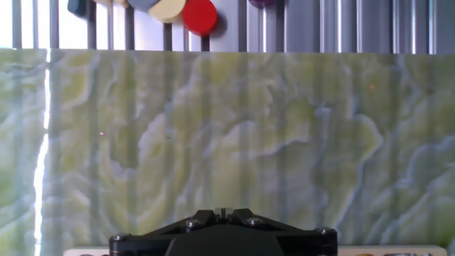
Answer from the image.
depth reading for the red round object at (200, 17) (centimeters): 33
